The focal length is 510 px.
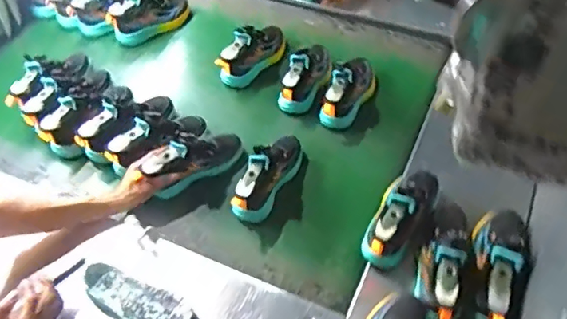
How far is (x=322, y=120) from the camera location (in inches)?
40.71

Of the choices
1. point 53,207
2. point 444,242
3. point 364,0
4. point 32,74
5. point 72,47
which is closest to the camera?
point 444,242

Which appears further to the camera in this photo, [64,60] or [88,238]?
[64,60]

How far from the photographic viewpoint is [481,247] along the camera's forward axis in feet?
2.695

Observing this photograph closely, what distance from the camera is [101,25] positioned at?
1141mm

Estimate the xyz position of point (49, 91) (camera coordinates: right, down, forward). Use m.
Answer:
(-0.448, -0.131, 0.979)

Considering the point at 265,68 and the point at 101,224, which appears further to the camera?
the point at 265,68

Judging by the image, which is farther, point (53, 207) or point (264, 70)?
point (264, 70)

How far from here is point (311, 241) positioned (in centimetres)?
90.4

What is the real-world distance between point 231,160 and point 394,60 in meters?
0.460

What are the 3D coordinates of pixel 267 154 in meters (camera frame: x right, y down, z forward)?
(-0.029, -0.009, 0.907)

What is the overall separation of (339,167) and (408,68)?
33.1cm

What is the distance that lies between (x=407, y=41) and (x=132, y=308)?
848mm

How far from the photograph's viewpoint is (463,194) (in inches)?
36.00

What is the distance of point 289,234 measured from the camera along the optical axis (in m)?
0.917

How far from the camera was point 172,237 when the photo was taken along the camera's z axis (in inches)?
35.44

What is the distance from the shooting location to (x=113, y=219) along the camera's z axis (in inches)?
36.21

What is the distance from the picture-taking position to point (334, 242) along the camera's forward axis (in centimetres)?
88.9

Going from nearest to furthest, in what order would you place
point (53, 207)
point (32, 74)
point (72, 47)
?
point (53, 207), point (32, 74), point (72, 47)

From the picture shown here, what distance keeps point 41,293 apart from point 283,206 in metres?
0.422

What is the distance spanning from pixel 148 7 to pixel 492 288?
911 millimetres

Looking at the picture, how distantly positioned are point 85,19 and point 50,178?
39.3cm

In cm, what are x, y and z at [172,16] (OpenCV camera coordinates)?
(-26.0, -33.5, 119.3)
